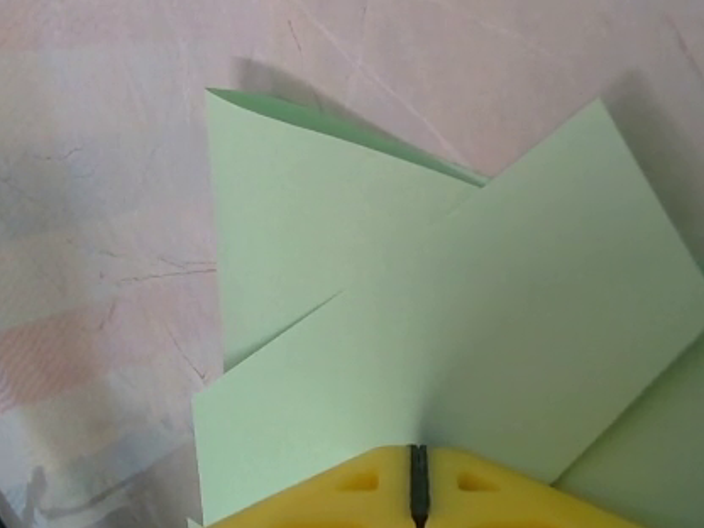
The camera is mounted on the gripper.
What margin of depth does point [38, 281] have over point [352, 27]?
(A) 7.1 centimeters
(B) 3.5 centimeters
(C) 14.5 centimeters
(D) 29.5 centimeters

(C)

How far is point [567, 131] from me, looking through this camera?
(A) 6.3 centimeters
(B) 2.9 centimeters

(A)

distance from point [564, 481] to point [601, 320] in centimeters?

2.2 centimeters

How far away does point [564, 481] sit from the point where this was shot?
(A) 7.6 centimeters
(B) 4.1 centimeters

(A)

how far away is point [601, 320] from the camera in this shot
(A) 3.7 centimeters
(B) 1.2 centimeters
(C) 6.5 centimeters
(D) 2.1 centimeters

(C)

